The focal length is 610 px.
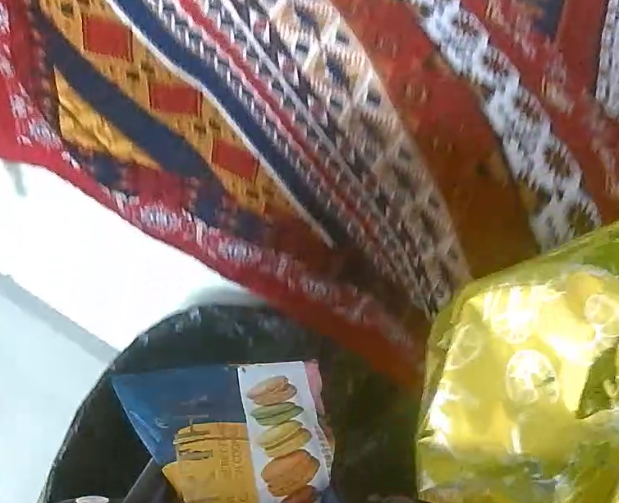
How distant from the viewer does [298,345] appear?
0.44 metres

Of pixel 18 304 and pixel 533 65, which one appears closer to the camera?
pixel 533 65

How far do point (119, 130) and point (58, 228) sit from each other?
26.2cm

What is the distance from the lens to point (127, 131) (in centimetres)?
31.2

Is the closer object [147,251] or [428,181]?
[428,181]

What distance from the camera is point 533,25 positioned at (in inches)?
11.15

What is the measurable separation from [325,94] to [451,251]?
9.1 centimetres

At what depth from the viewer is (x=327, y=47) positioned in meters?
0.24

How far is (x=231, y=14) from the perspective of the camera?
24.2 centimetres

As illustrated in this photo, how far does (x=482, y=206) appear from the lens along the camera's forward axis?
9.90 inches

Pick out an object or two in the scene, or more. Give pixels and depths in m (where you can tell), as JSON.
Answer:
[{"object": "black bin", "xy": [106, 401]}, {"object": "cloth-covered table", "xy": [335, 80], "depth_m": 0.243}]

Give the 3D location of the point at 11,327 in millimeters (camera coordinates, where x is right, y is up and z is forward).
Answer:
(-426, -102, 801)

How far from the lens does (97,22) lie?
0.26 meters

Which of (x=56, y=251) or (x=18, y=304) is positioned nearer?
(x=56, y=251)

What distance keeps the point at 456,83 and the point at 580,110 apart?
0.07m

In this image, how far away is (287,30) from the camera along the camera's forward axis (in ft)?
0.79

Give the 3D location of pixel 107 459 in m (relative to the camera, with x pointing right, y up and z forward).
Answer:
(-0.138, -0.142, 0.388)

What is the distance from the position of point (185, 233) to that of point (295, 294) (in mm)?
78
